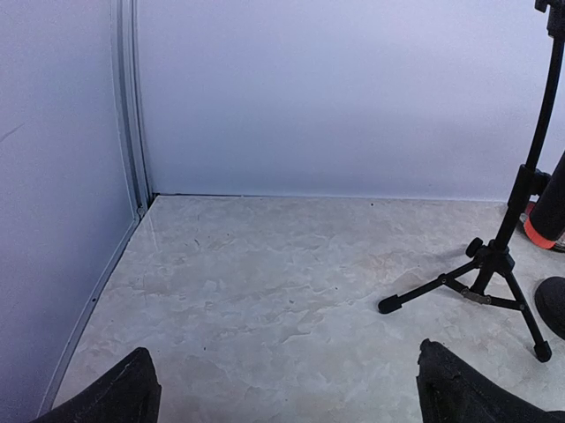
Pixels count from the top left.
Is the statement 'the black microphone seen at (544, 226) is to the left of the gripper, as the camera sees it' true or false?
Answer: False.
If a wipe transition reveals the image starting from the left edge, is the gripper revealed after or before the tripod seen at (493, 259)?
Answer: Before.
